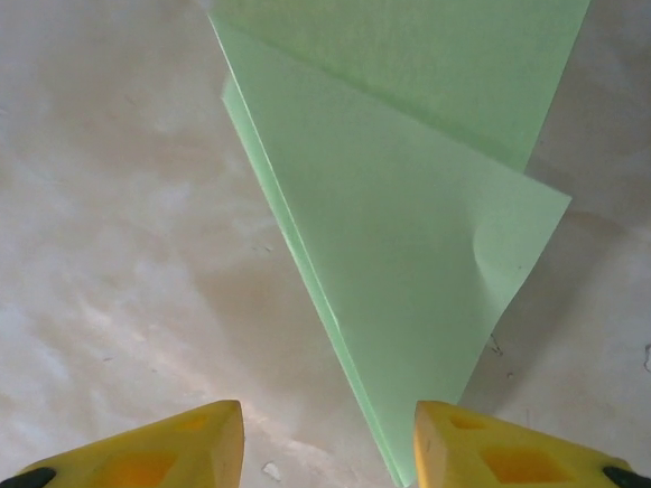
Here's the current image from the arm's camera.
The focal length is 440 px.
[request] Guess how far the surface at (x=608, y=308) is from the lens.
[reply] 13.2 cm
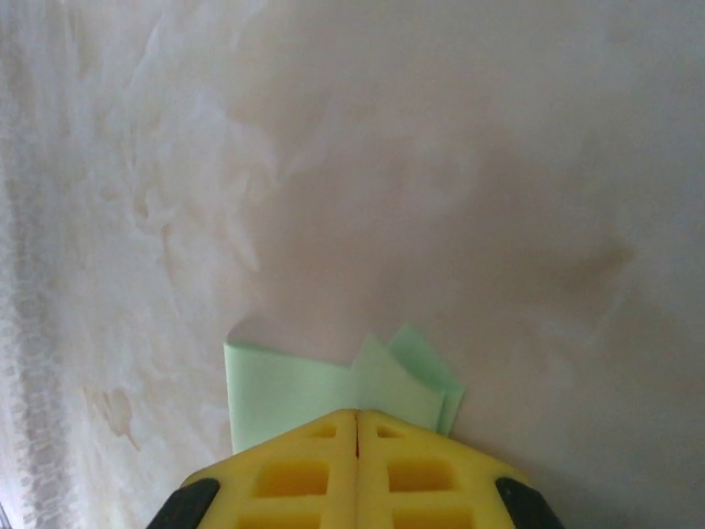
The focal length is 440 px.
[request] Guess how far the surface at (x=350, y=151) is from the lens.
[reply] 9.0 cm
